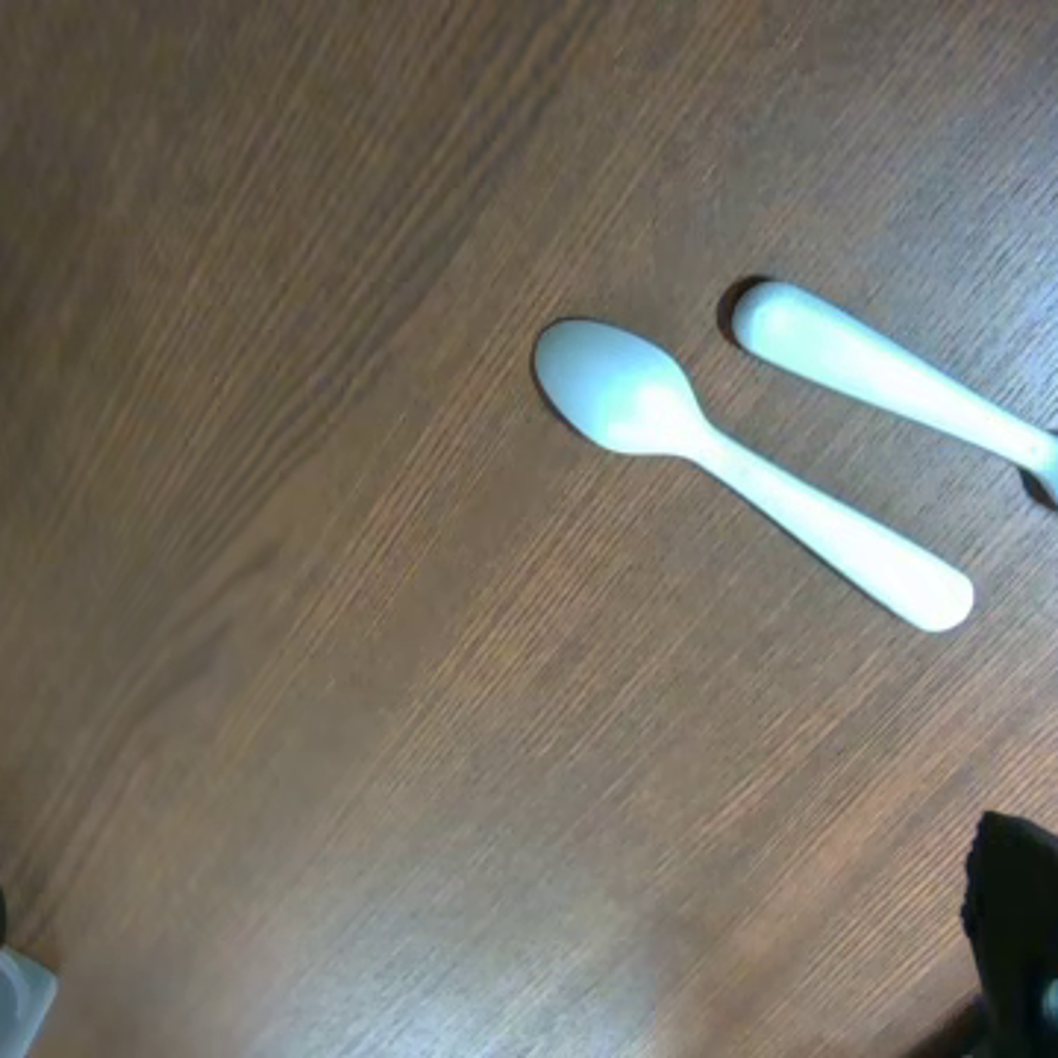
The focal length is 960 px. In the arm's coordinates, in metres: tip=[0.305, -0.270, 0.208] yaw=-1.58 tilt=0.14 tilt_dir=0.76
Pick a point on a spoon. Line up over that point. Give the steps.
Spoon: at (615, 383)
Going straight down, the gripper lands at: (530, 415)
Error right in the image ≈ 0.025 m
Error up in the image ≈ 0.013 m
Image right, in the arm's axes = (cos(yaw), sin(yaw)) = (cos(-1.58), sin(-1.58)) = (-0.009, -1.000)
Image up, in the arm's axes = (-sin(yaw), cos(yaw)) = (1.000, -0.009)
Move = error right × image right + error up × image up = 0.025 × (-0.009, -1.000) + 0.013 × (1.000, -0.009) = (0.013, -0.025) m
Target = tip + move = (0.305, -0.270) + (0.013, -0.025) = (0.318, -0.295) m
Length of the move = √(0.013² + (-0.025)²) = 0.028 m
Lined up before moving (within 0.02 m)? 0.028 ≥ 0.02, so no
